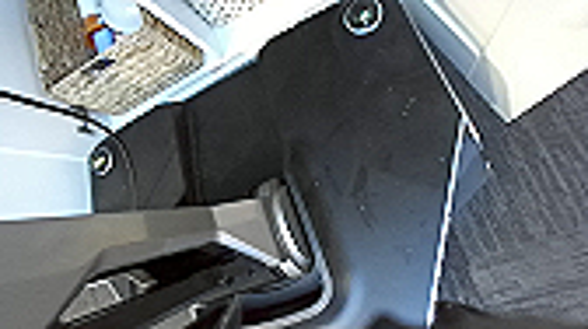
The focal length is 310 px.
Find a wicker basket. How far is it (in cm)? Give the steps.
Pixel: (106, 82)
Edge pixels: (36, 49), (189, 72)
Apparent span = sqrt((189 - 36)^2 + (72 - 49)^2) = 155 px
Actual span ≈ 35.3 cm
Depth = focal length * actual span / apparent span = 310 * 35.3 / 155 = 70.6 cm
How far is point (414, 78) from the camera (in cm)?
40.2
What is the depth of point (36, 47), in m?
0.714
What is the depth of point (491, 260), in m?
0.592
